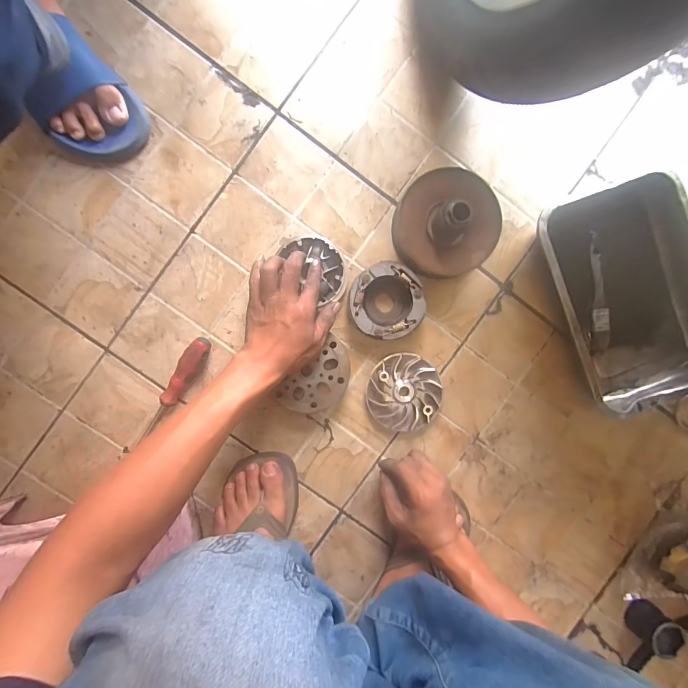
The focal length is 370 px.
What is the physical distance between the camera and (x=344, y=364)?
49.5 centimetres

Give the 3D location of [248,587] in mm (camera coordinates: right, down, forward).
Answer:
(-42, 108, 163)

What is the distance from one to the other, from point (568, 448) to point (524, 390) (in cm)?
11.4

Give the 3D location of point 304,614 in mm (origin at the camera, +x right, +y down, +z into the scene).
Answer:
(-18, 121, 164)

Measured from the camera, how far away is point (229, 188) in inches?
19.99

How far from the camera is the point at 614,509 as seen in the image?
556 millimetres

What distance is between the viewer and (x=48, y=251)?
49.4 cm

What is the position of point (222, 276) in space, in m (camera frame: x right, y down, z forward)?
(-0.170, -0.095, 0.511)

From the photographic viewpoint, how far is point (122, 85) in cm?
47.1

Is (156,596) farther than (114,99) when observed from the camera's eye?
No

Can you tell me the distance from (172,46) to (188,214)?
0.22 meters

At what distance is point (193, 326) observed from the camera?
0.51 metres

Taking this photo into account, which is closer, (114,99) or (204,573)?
(204,573)

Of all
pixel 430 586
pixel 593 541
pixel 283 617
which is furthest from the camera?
pixel 593 541

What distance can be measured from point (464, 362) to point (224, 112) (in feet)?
1.59

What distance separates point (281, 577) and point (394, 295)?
404 mm

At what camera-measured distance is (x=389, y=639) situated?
0.41 meters

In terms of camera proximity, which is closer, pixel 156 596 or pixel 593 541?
pixel 156 596

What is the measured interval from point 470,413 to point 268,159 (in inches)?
18.20

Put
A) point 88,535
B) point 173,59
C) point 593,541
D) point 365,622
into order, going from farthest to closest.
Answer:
point 593,541, point 173,59, point 365,622, point 88,535

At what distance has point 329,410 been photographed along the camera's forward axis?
1.726ft

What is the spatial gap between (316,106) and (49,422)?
0.57m

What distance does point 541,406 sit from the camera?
0.55 metres
